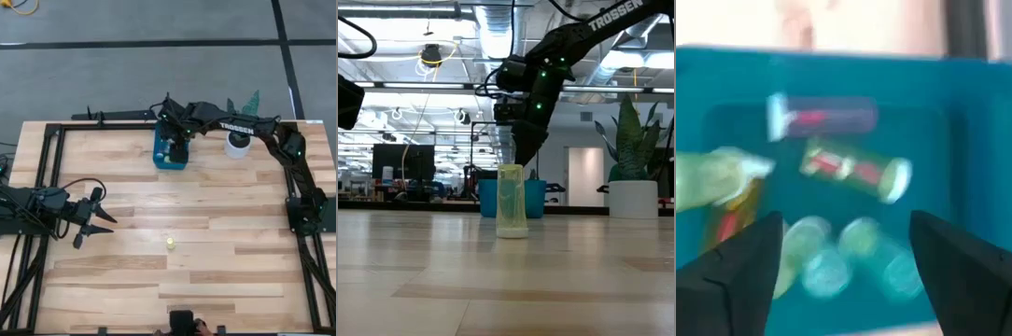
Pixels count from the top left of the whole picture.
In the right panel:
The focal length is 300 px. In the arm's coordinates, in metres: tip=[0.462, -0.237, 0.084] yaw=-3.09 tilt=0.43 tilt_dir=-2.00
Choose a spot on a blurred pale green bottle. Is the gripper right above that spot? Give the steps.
Blurred pale green bottle: pixel (691, 182)
Where the gripper would land: (805, 201)
Gap right in the image ~ -0.056 m
Gap up in the image ~ 0.013 m
Image right, in the arm's axes = (cos(yaw), sin(yaw)) = (cos(-3.09), sin(-3.09)) = (-0.999, -0.052)
Image up, in the arm's axes = (-sin(yaw), cos(yaw)) = (0.052, -0.999)
Move = gap right * image right + gap up * image up = -0.056 * (-0.999, -0.052) + 0.013 * (0.052, -0.999) = (0.057, -0.010) m
New position = tip + move = (0.462, -0.237) + (0.057, -0.010) = (0.519, -0.247) m
Length of the move = sqrt(0.057**2 + (-0.010)**2) = 0.058 m
Lined up (within 0.02 m)? 0.058 >= 0.02, so no
